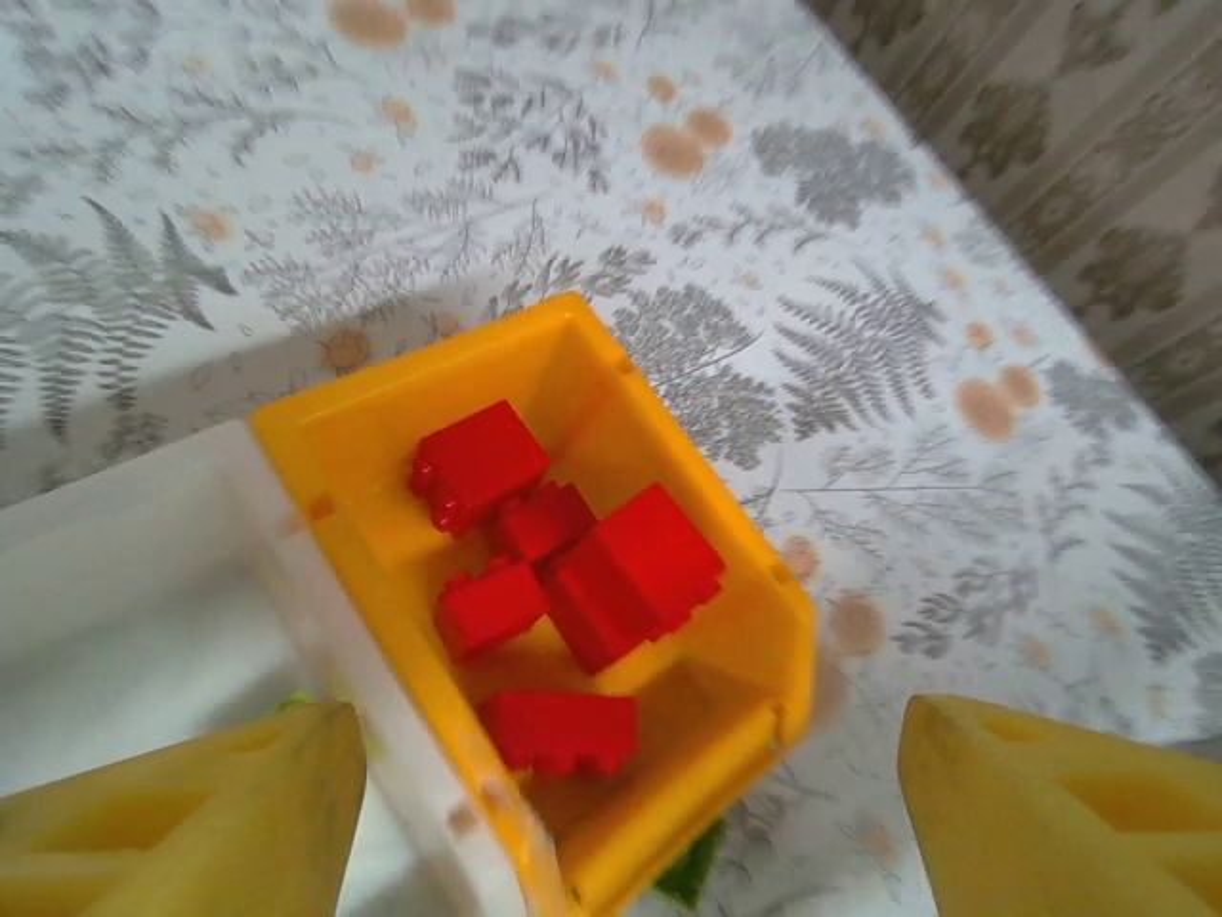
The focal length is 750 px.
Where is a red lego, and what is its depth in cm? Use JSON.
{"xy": [482, 459], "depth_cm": 27.4}
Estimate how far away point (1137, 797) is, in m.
0.071
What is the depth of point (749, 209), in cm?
44.1
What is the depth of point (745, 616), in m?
0.260
